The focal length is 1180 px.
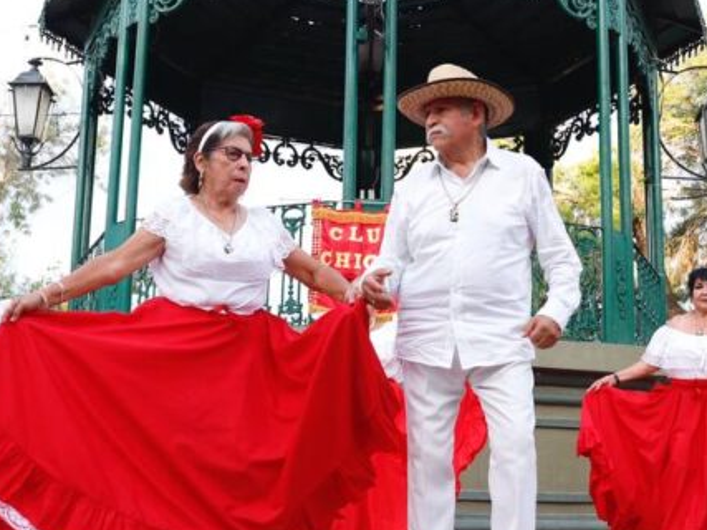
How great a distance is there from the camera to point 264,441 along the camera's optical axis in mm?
4480

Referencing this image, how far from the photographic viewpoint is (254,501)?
4427 mm

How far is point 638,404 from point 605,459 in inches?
18.7

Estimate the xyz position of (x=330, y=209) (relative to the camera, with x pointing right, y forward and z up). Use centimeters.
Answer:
(-21, 1039, 49)

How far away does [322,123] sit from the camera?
1599 cm

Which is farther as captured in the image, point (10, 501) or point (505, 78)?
point (505, 78)

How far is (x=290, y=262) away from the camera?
4.90 m

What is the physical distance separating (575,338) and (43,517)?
24.0 feet

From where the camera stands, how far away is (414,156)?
16.0 metres

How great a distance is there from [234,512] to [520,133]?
39.6ft

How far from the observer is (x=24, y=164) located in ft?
40.3

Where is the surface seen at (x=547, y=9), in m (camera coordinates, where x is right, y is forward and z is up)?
(2.23, 13.75, 2.95)

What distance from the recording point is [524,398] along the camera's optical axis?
4528mm

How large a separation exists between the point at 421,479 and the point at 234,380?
829 mm

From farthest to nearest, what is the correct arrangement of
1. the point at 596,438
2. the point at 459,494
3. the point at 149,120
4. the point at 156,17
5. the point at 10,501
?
1. the point at 149,120
2. the point at 156,17
3. the point at 459,494
4. the point at 596,438
5. the point at 10,501

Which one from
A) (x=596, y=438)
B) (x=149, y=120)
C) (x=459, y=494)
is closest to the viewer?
(x=596, y=438)

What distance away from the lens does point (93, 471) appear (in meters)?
4.35

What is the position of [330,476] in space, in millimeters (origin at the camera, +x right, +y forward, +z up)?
(-92, 4642, -833)

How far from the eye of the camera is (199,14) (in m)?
13.8

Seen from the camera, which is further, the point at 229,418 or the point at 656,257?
the point at 656,257

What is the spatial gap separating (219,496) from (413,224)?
135 centimetres

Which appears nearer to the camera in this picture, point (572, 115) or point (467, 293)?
point (467, 293)

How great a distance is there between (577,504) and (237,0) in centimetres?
694
